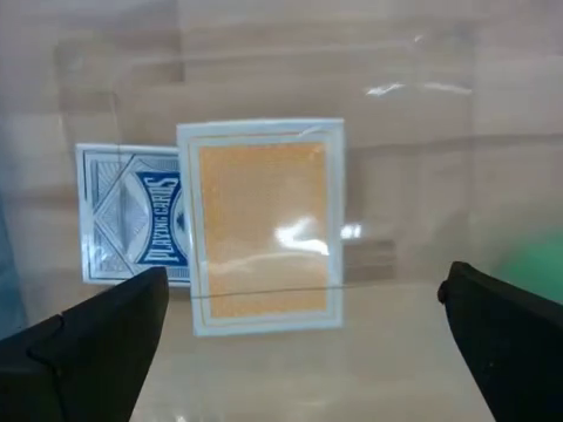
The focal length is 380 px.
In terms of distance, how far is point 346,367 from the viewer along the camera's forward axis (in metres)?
0.221

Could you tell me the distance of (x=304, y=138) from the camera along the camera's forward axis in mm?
158

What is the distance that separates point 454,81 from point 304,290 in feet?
0.420

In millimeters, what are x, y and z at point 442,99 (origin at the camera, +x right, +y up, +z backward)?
(81, 56, -193)

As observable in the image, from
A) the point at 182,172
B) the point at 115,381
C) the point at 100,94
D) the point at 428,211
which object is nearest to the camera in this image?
the point at 115,381

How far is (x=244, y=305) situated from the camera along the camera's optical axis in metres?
0.166

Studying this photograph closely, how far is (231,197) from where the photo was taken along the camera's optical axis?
0.160 meters

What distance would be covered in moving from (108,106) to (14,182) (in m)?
0.063

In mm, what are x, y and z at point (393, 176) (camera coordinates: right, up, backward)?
(58, 18, -200)

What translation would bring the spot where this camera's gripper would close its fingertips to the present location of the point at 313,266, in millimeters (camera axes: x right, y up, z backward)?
(8, -4, -56)

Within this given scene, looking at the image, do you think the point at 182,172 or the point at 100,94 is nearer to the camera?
the point at 182,172

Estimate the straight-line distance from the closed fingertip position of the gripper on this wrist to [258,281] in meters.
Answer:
0.059

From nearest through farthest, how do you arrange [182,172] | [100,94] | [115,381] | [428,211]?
[115,381] → [182,172] → [100,94] → [428,211]

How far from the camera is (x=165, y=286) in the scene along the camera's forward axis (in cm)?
10.7

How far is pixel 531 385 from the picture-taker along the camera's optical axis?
75mm

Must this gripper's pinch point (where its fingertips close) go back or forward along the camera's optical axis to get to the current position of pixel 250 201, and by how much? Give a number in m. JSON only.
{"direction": "forward", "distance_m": 0.050}

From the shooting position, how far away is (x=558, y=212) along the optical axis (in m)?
0.210

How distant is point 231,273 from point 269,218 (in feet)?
0.096

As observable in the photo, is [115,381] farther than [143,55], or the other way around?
[143,55]

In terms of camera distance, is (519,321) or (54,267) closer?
(519,321)

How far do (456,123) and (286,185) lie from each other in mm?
101

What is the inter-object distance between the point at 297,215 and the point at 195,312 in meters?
0.062

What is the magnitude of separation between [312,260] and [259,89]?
0.286 ft

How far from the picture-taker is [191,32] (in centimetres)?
17.9

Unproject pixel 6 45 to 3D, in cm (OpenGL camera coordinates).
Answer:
(-13.1, 7.9, -17.4)

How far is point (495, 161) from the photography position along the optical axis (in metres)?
0.202

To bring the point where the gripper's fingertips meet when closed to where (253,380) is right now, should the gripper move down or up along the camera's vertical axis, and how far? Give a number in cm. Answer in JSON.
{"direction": "down", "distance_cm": 7.9}
